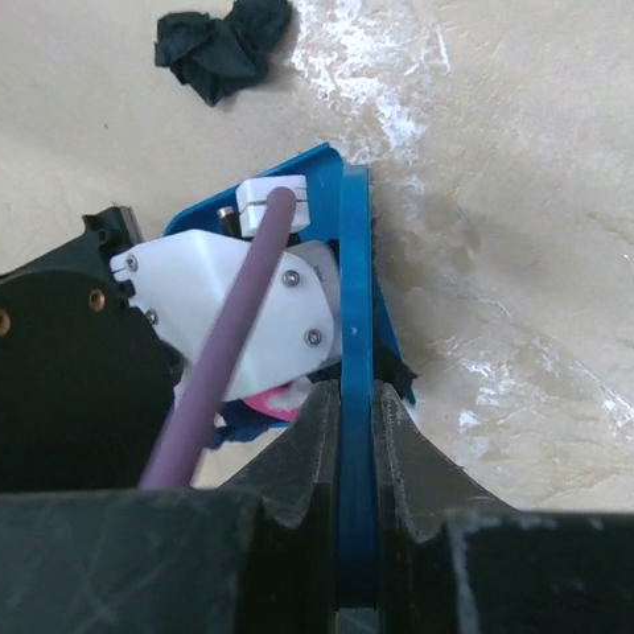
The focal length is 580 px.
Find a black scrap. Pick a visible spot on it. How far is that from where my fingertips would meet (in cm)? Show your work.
Where the fingertips would meet: pixel (354, 426), depth ≈ 14.8 cm
Black scrap: pixel (213, 52), depth ≈ 26.6 cm
Ahead = object depth − fingertip depth = 26.6 − 14.8 = 11.8 cm
Right of the fingertips ≈ -6.8 cm
Down from the fingertips ≈ -15.3 cm
Total distance = √(ahead² + right² + down²) = √(11.8² + (-6.8)² + (-15.3)²) = 20.5 cm
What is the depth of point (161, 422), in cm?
12.5
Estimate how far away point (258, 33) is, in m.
0.264
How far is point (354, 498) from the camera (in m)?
0.113
